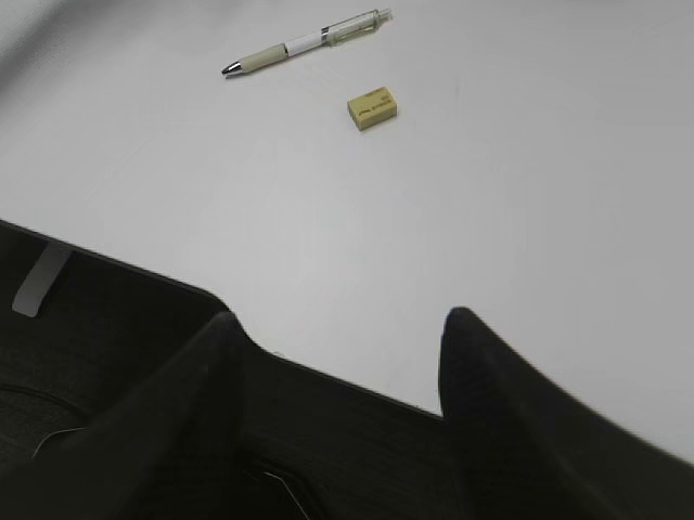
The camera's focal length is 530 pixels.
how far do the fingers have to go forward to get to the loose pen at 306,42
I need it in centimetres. 35.3
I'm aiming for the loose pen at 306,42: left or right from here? left
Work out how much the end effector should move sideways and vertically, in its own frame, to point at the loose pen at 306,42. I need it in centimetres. 2.3 to the left, 4.1 up
